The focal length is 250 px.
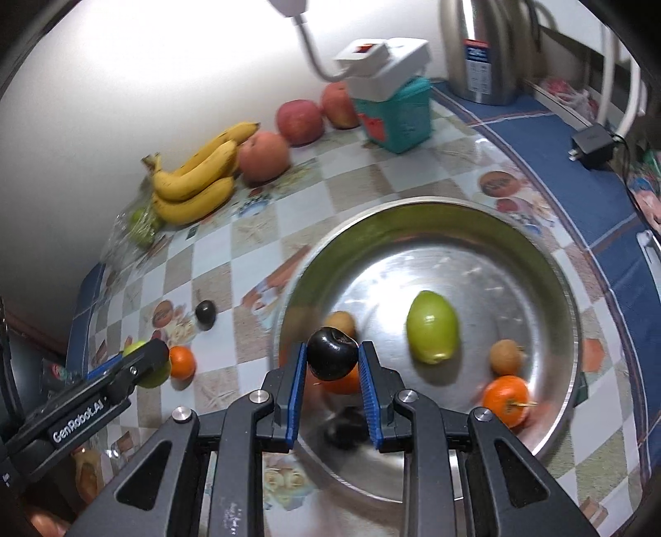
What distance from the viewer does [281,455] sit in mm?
176

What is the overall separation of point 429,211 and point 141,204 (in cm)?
54.7

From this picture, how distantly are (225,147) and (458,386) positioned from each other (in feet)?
1.288

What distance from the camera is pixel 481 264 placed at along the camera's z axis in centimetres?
18.6

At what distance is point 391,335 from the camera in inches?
7.54

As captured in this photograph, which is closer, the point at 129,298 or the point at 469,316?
the point at 469,316

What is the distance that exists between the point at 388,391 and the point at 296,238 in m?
0.207

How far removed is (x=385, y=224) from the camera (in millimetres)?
208

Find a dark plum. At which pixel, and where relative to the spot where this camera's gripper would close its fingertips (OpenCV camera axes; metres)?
[333,358], offset (0.001, -0.001, -0.012)

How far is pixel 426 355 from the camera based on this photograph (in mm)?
152

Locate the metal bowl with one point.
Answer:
(570, 314)

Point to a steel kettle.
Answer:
(481,50)

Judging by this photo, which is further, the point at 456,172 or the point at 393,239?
the point at 456,172

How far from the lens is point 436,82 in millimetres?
336

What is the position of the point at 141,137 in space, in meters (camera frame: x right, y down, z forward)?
(-0.356, -0.279, 0.320)

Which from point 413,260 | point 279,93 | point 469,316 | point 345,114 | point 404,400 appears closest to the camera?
point 404,400

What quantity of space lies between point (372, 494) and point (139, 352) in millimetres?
171

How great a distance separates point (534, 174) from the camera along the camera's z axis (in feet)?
0.655

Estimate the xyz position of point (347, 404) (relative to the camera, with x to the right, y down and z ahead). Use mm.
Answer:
(14, 92, 179)

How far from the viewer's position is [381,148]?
0.286 metres
